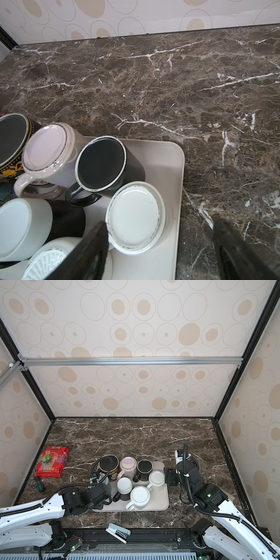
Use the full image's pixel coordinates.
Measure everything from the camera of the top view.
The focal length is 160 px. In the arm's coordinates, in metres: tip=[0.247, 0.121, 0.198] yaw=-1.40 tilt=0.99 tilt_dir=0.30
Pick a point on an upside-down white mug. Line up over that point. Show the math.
Upside-down white mug: pixel (135, 215)
Where the gripper would land: (182, 230)
Error right in the picture ≈ -0.053 m
Error up in the picture ≈ 0.015 m
Picture right, in the arm's axes = (cos(yaw), sin(yaw)) = (cos(-1.40), sin(-1.40)) = (0.170, -0.985)
Picture up, in the arm's axes = (-sin(yaw), cos(yaw)) = (0.985, 0.170)
Move = error right · picture right + error up · picture up = -0.053 · (0.170, -0.985) + 0.015 · (0.985, 0.170) = (0.006, 0.055) m
New position = tip + move = (0.247, 0.121) + (0.006, 0.055) = (0.253, 0.176) m
Distance to move = √(0.006² + 0.055²) = 0.055 m
Lined up already (within 0.02 m)? 0.055 ≥ 0.02, so no
